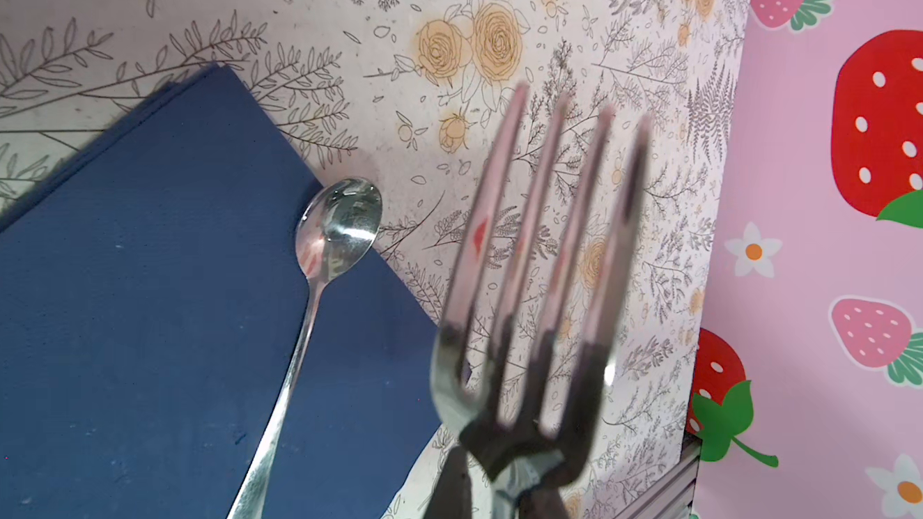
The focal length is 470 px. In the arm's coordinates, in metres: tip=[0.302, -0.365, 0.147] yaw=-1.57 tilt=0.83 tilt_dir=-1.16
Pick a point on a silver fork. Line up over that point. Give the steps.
Silver fork: pixel (522, 458)
Spot straight below the gripper: (251, 299)
Gap right in the picture ~ -0.001 m
Gap up in the picture ~ 0.008 m (measured parallel to the ground, though from here the point appears below the landing spot)
Picture right, in the arm's axes = (cos(yaw), sin(yaw)) = (cos(-1.57), sin(-1.57)) = (0.001, -1.000)
Picture up, in the arm's axes = (-sin(yaw), cos(yaw)) = (1.000, 0.001)
Move = gap right * picture right + gap up * picture up = -0.001 * (0.001, -1.000) + 0.008 * (1.000, 0.001) = (0.008, 0.001) m
New position = tip + move = (0.302, -0.365) + (0.008, 0.001) = (0.310, -0.364) m
Length of the move = sqrt(0.008**2 + 0.001**2) = 0.008 m
Lined up before the move (within 0.02 m)? 0.008 < 0.02, so yes
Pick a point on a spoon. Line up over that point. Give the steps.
Spoon: pixel (341, 218)
Spot straight below the gripper: (251, 299)
Gap right in the picture ~ 0.032 m
Gap up in the picture ~ 0.027 m
Picture right, in the arm's axes = (cos(yaw), sin(yaw)) = (cos(-1.57), sin(-1.57)) = (0.001, -1.000)
Picture up, in the arm's axes = (-sin(yaw), cos(yaw)) = (1.000, 0.001)
Move = gap right * picture right + gap up * picture up = 0.032 * (0.001, -1.000) + 0.027 * (1.000, 0.001) = (0.027, -0.032) m
New position = tip + move = (0.302, -0.365) + (0.027, -0.032) = (0.329, -0.397) m
Length of the move = sqrt(0.027**2 + (-0.032)**2) = 0.042 m
Lined up before the move (within 0.02 m)? 0.042 >= 0.02, so no
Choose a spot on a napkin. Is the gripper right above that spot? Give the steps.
Napkin: pixel (63, 389)
Spot straight below the gripper: (251, 299)
Gap right in the picture ~ -0.057 m
Gap up in the picture ~ -0.014 m
Picture right, in the arm's axes = (cos(yaw), sin(yaw)) = (cos(-1.57), sin(-1.57)) = (0.001, -1.000)
Picture up, in the arm's axes = (-sin(yaw), cos(yaw)) = (1.000, 0.001)
Move = gap right * picture right + gap up * picture up = -0.057 * (0.001, -1.000) + (-0.014) * (1.000, 0.001) = (-0.014, 0.057) m
New position = tip + move = (0.302, -0.365) + (-0.014, 0.057) = (0.288, -0.308) m
Length of the move = sqrt((-0.014)**2 + 0.057**2) = 0.059 m
Lined up (within 0.02 m)? 0.059 >= 0.02, so no
